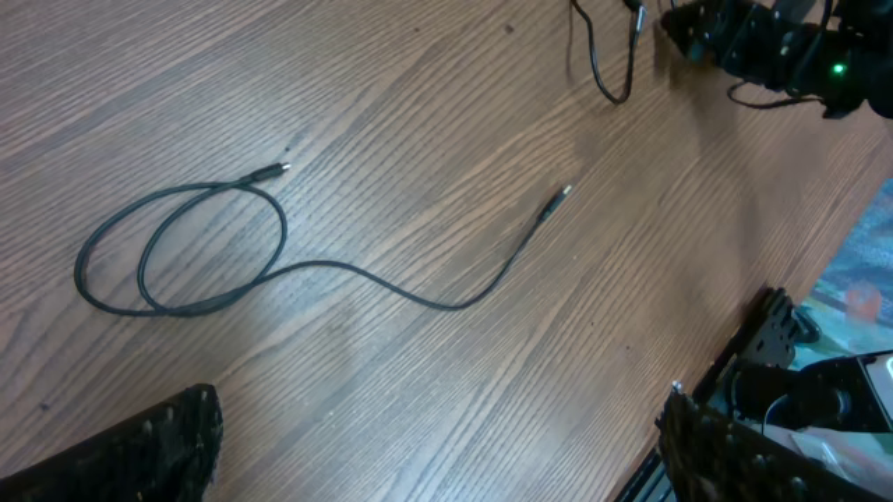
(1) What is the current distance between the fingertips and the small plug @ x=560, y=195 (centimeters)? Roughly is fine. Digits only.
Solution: 41
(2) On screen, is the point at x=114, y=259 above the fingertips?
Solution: yes
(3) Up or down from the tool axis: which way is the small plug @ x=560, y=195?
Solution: down
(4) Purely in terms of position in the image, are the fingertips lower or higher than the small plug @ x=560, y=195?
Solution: lower
